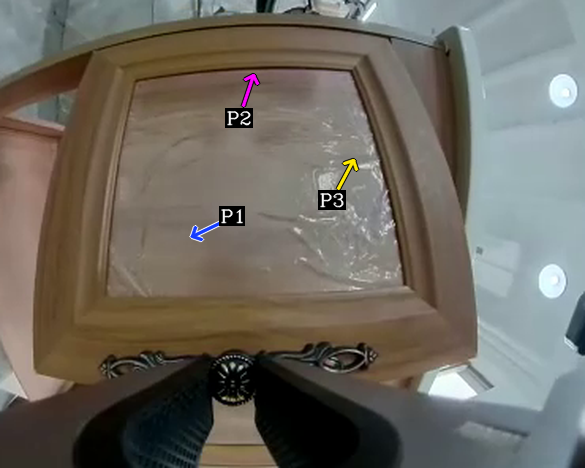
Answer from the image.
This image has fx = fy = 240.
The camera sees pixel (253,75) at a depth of 16.5 centimetres.
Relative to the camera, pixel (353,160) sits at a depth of 16.3 centimetres.
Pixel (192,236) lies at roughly 12.9 centimetres from the camera.
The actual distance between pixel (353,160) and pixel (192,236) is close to 11.8 centimetres.
